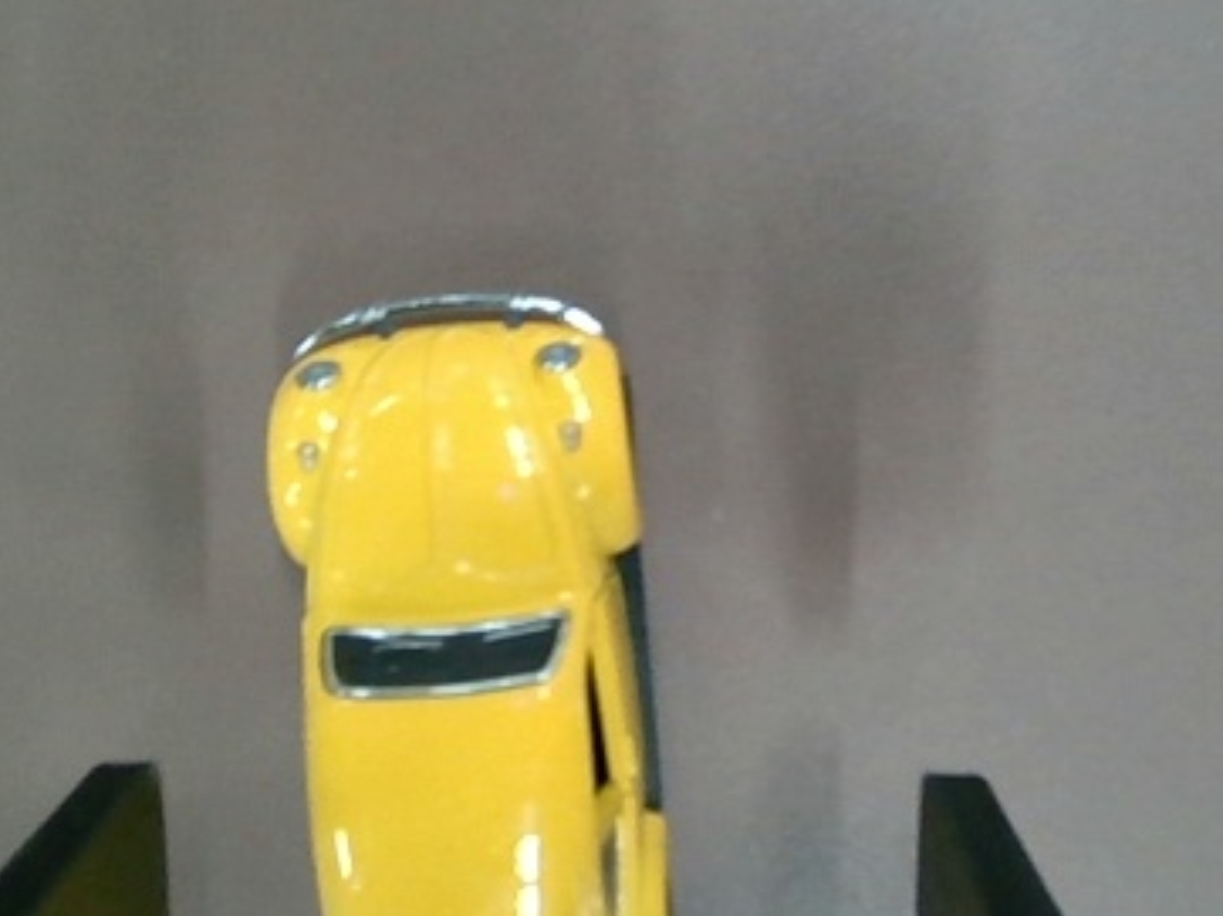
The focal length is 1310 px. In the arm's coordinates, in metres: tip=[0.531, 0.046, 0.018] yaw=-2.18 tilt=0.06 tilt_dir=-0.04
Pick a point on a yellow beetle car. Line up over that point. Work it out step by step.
Yellow beetle car: pixel (471, 714)
Going straight down, the gripper lands at: (554, 802)
Offset right in the picture ≈ -0.009 m
Offset up in the picture ≈ 0.016 m
Picture right, in the arm's axes = (cos(yaw), sin(yaw)) = (cos(-2.18), sin(-2.18)) = (-0.572, -0.820)
Picture up, in the arm's axes = (-sin(yaw), cos(yaw)) = (0.820, -0.572)
Move = offset right × picture right + offset up × picture up = -0.009 × (-0.572, -0.820) + 0.016 × (0.820, -0.572) = (0.018, -0.002) m
Target = tip + move = (0.531, 0.046) + (0.018, -0.002) = (0.549, 0.044) m
Distance to move = √(0.018² + (-0.002)²) = 0.018 m
Lined up before moving (within 0.02 m)? 0.018 < 0.02, so yes
